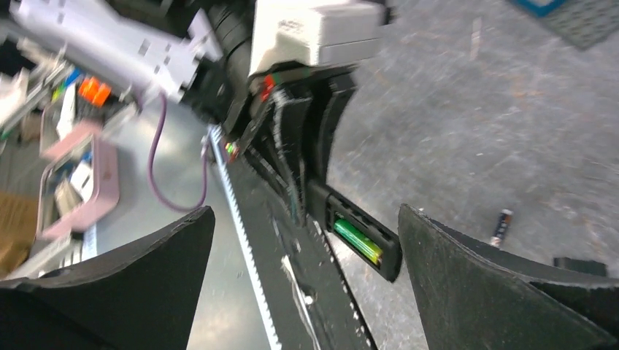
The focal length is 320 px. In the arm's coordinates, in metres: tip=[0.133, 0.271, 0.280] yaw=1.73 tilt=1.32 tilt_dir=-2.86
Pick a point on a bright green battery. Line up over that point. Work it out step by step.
Bright green battery: pixel (344, 229)
Going straight down, the gripper lands at: (353, 239)
Error right in the image ≈ -0.008 m
Error up in the image ≈ 0.009 m
Image right, in the arm's axes = (cos(yaw), sin(yaw)) = (cos(1.73), sin(1.73)) = (-0.159, 0.987)
Image up, in the arm's axes = (-sin(yaw), cos(yaw)) = (-0.987, -0.159)
Move = error right × image right + error up × image up = -0.008 × (-0.159, 0.987) + 0.009 × (-0.987, -0.159) = (-0.008, -0.009) m
New position = tip + move = (0.133, 0.271) + (-0.008, -0.009) = (0.125, 0.262) m
Distance to move = √((-0.008)² + (-0.009)²) = 0.012 m
Lined up before the move (within 0.02 m)? 0.012 < 0.02, so yes
